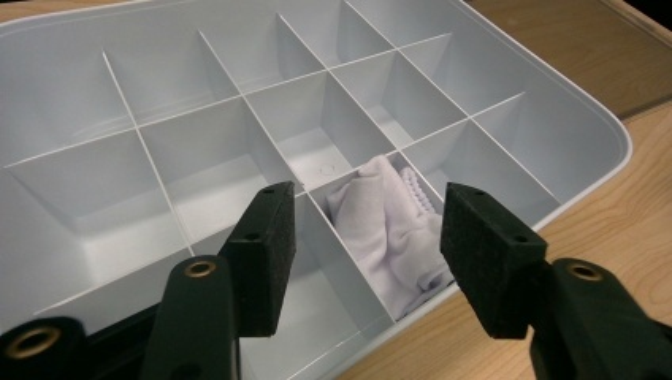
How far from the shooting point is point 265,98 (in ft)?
0.85

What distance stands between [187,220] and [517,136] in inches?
11.35

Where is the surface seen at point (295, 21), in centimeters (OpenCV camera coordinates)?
(-3.7, -15.5, 31.5)

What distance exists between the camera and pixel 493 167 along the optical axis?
0.27 metres

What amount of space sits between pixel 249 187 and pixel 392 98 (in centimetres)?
16.4

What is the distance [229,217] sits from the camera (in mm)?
259

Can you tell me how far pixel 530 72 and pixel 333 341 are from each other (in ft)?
0.87

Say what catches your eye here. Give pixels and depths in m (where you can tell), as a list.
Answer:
- divided tray (555,111): 0.278 m
- white cloth (384,225)

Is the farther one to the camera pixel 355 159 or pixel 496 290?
pixel 355 159

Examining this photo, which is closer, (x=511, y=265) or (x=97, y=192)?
(x=511, y=265)

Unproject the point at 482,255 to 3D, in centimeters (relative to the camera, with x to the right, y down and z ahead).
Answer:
(3.5, 1.6, 8.2)

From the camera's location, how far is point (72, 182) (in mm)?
218

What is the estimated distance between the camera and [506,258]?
7.2 cm

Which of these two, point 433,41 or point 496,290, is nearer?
point 496,290

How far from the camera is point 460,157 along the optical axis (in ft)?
0.95

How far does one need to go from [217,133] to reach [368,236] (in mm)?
134

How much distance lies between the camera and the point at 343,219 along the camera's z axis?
0.24 m

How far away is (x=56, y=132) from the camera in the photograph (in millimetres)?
264
